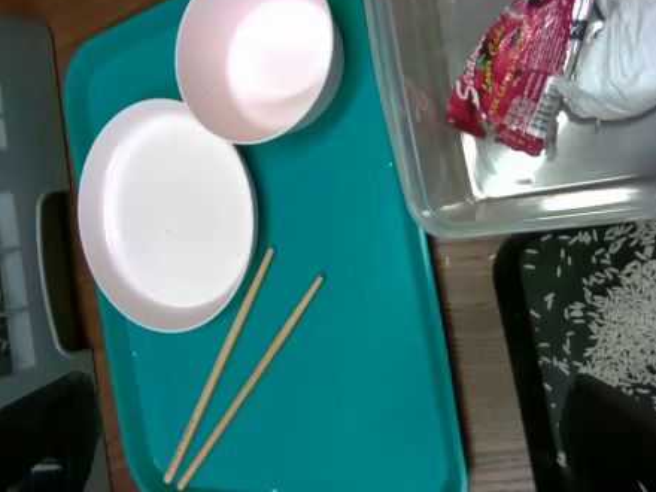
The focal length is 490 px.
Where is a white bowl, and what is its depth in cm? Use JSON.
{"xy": [164, 199], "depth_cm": 40.5}
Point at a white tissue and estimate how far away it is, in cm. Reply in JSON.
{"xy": [641, 60], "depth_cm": 22.5}
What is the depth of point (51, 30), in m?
0.465
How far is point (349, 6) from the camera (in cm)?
32.8
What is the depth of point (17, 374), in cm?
40.0
